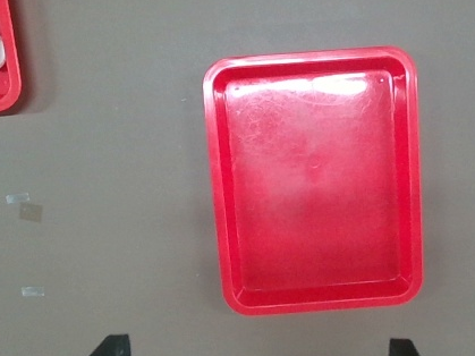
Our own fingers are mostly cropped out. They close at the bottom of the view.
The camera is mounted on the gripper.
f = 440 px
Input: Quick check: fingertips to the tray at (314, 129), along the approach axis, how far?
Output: approximately 16.6in
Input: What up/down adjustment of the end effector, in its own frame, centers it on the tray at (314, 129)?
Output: up 3.4in
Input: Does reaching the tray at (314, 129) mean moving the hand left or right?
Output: right
